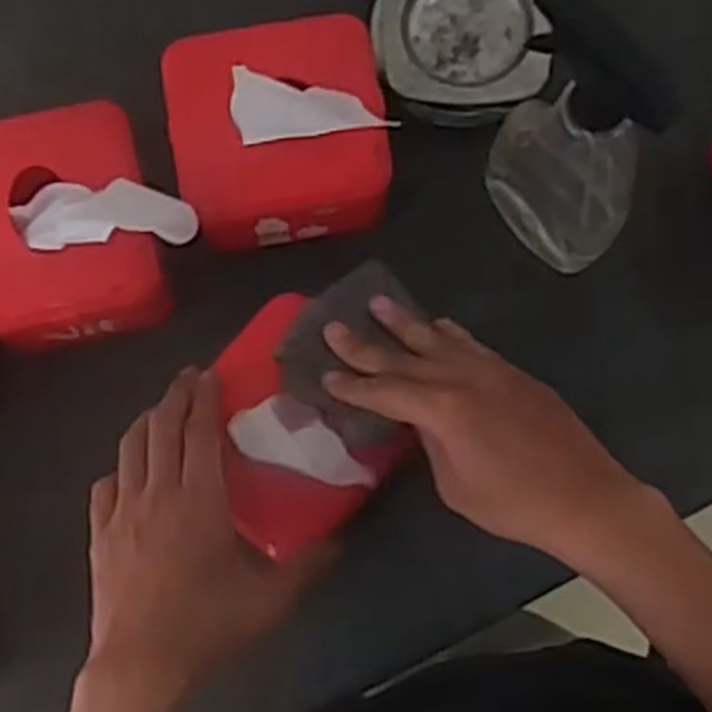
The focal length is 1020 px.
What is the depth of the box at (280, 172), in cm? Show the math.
Endpoints: (260, 24), (297, 243)
Actual span ≈ 13.6 cm
Span in pixels = sqrt((297 - 260)^2 + (243 - 24)^2) = 222 px
Distance = focal length * actual span / span in pixels = 1020 * 13.6 / 222 = 62.5 cm
